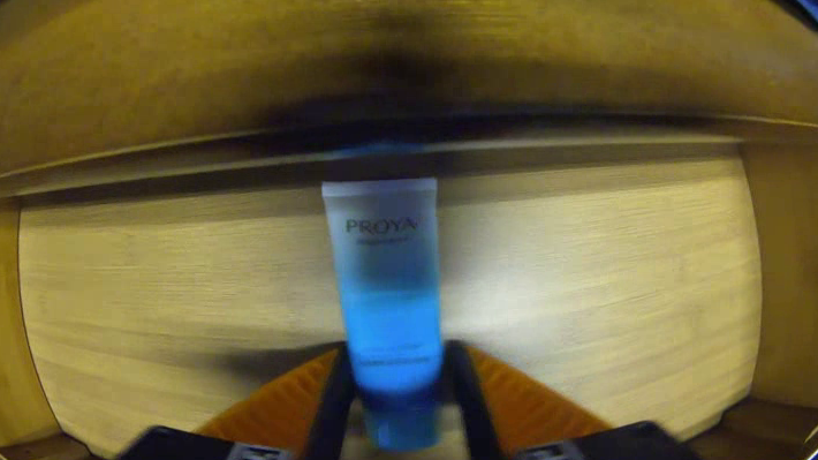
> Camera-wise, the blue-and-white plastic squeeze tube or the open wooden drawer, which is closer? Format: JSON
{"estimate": "blue-and-white plastic squeeze tube"}
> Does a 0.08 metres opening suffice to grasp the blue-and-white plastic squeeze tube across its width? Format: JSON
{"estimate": true}
